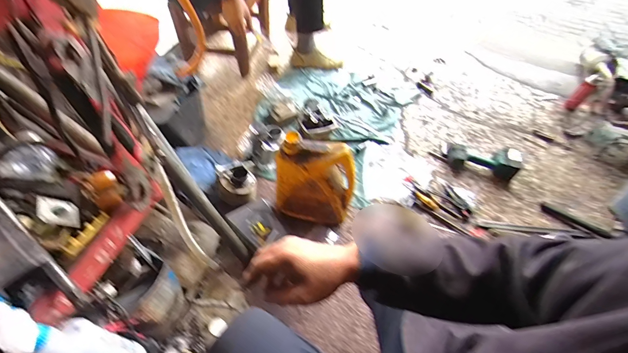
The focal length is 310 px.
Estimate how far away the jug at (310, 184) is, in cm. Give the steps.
Edges: (315, 140), (315, 224)
True size ~ 23.3 cm
Apparent size = 224 - 140 = 84 px
Distance = focal length * true size / apparent size = 310 * 23.3 / 84 = 86.0 cm
